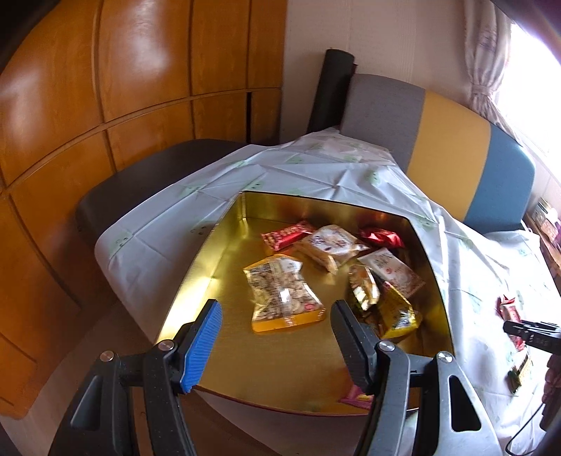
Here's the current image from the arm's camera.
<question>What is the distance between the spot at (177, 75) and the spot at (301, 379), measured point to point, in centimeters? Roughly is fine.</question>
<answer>Around 94 cm.</answer>
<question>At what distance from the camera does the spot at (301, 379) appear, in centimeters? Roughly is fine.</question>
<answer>Around 18 cm.</answer>
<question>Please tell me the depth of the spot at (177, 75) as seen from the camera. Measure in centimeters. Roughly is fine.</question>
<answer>Around 56 cm.</answer>
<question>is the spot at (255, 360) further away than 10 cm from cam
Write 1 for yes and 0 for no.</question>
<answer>1</answer>
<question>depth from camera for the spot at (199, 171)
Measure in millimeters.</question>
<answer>Around 492 mm.</answer>
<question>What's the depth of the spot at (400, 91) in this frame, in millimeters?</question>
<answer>Around 687 mm.</answer>
